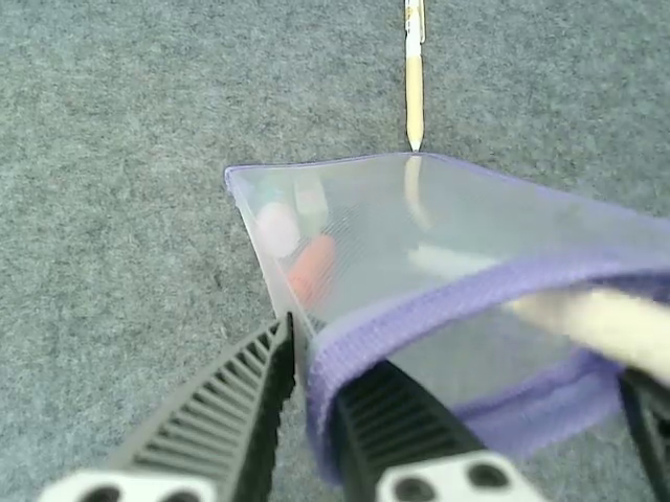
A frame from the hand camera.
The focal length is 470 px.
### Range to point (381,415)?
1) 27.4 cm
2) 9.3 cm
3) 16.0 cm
2) 9.3 cm

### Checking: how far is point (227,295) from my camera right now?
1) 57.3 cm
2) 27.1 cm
2) 27.1 cm

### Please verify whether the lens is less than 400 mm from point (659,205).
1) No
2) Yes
2) Yes

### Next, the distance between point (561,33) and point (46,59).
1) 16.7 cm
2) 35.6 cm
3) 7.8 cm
2) 35.6 cm

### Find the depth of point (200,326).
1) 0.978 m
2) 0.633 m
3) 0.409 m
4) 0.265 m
4) 0.265 m

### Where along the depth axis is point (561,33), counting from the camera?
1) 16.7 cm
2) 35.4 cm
2) 35.4 cm

